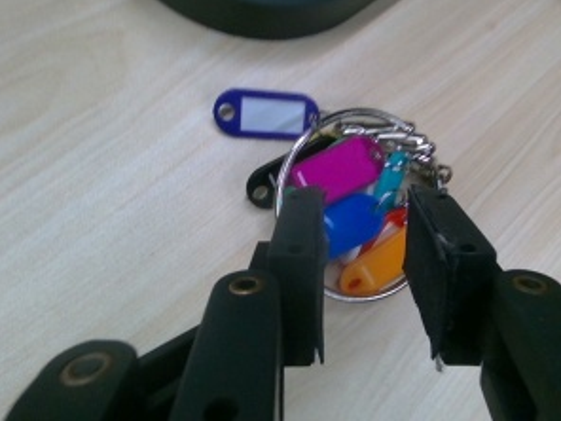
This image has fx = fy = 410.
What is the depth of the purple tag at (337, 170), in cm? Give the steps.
True span ≈ 2.0 cm
Edge pixels: (328, 150), (349, 193)
Span in the image = √((349 − 328)² + (193 − 150)²) = 48 px
Distance = focal length × true span ÷ span in the image = 410 × 2.0 ÷ 48 = 17.1 cm
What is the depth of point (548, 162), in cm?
23.3
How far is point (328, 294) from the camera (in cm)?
17.9
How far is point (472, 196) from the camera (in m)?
0.216
